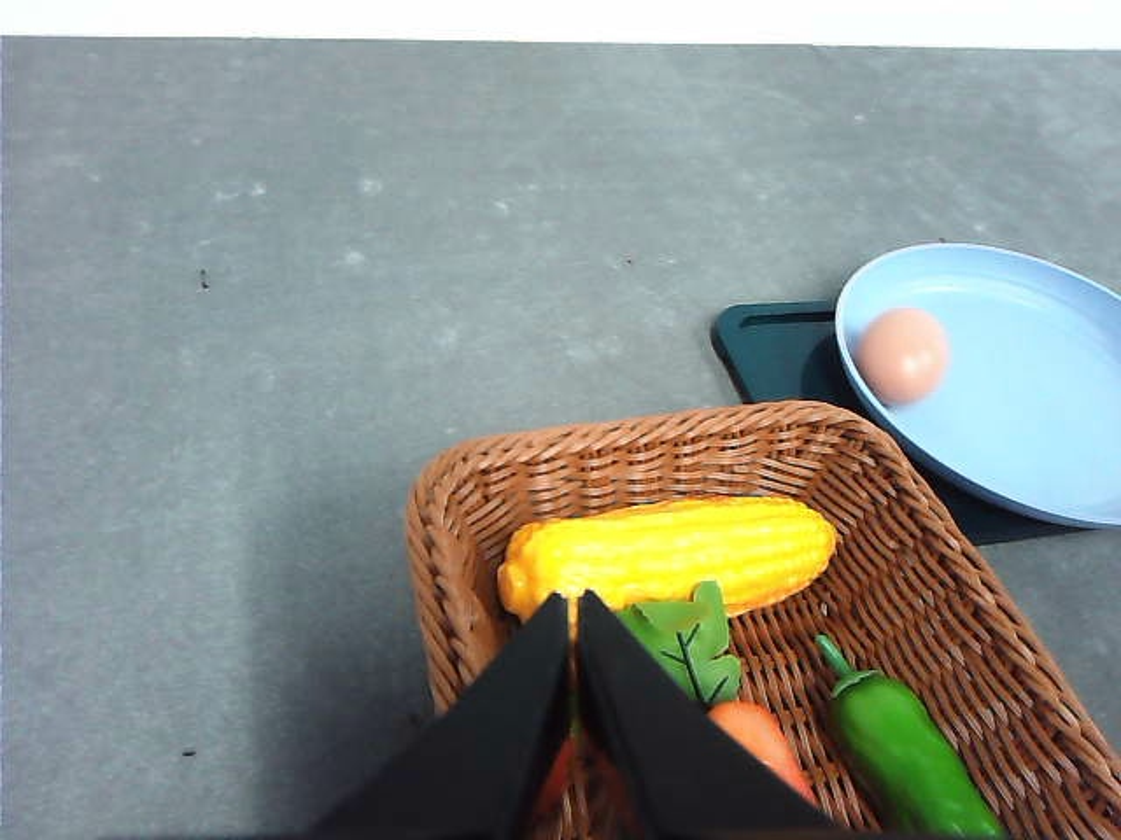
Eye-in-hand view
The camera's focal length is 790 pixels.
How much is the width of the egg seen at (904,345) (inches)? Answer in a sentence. Width-wise, the egg seen at (904,345) comes in at 1.9 in.
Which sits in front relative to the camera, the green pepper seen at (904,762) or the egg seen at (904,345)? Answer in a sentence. Between the green pepper seen at (904,762) and the egg seen at (904,345), the lens is nearest to the green pepper.
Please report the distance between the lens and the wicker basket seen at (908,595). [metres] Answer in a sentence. In this image, the depth of the wicker basket seen at (908,595) is roughly 0.303 m.
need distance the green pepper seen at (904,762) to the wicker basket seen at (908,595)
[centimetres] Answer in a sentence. The estimated distance from the wicker basket seen at (908,595) to the green pepper seen at (904,762) is 6.5 cm.
